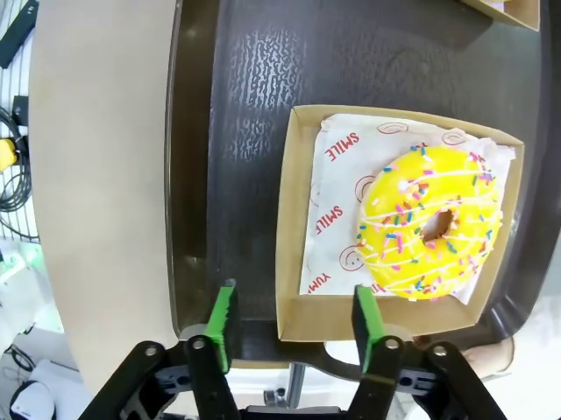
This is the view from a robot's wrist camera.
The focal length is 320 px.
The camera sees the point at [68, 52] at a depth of 316 millimeters.
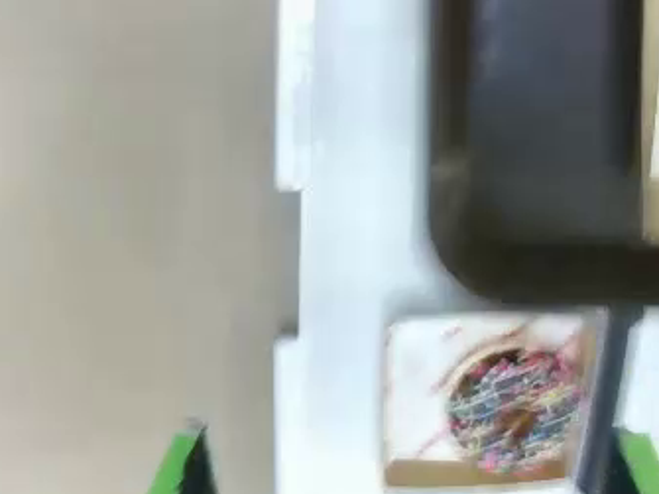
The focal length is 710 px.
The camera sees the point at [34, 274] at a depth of 454 millimeters.
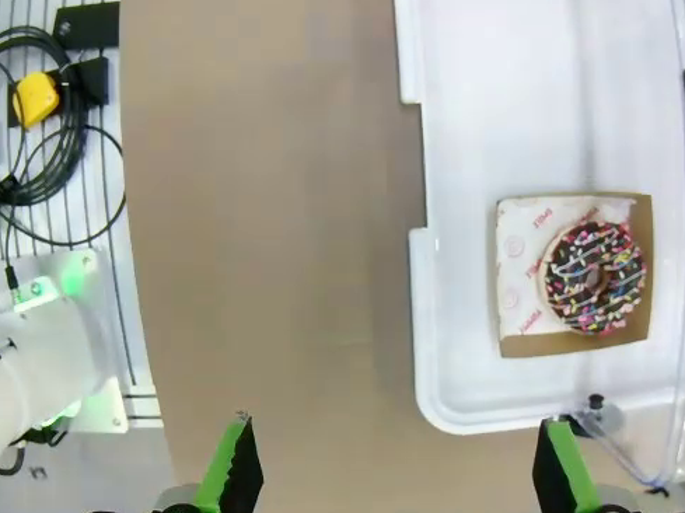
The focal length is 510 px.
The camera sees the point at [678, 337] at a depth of 414 millimeters.
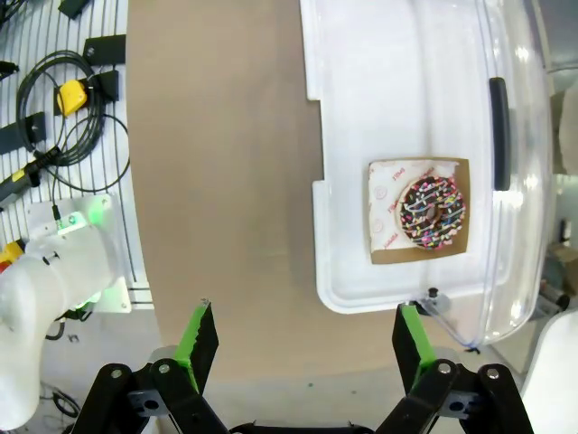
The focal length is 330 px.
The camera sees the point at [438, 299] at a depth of 402 millimeters.
